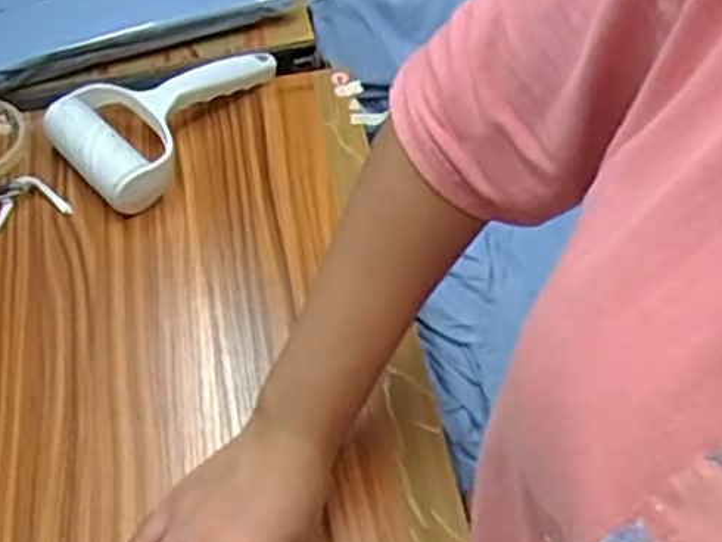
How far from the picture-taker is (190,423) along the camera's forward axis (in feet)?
1.79

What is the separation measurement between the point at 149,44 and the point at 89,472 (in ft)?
1.22

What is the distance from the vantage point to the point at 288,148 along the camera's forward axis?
68.2cm

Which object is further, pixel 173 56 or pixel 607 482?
pixel 173 56

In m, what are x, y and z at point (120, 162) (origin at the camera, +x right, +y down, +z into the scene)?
(-0.177, -0.080, 0.625)

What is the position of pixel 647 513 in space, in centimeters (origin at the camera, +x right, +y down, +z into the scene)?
(6.9, 5.8, 22.8)

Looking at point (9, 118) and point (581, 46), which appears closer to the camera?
point (581, 46)

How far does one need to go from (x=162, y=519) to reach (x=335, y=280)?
156mm

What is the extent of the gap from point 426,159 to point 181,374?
0.795ft

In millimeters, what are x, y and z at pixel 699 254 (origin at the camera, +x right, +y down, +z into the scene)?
(83, -5, 226)

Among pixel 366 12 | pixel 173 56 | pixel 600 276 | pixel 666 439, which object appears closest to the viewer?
pixel 666 439

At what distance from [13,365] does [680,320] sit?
462 millimetres

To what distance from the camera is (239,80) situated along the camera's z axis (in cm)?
70.1

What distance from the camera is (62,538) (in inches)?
19.86

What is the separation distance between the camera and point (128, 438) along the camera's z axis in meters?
0.54

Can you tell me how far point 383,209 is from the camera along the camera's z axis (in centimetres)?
43.3

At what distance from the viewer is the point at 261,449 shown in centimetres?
47.2

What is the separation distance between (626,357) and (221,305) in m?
0.40

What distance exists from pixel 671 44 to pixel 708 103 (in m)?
0.03

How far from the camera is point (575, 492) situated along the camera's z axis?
0.796 feet

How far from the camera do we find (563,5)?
332 mm

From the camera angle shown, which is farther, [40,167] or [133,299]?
[40,167]

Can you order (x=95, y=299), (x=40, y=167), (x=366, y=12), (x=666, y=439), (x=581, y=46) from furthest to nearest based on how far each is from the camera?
(x=366, y=12) > (x=40, y=167) > (x=95, y=299) > (x=581, y=46) > (x=666, y=439)
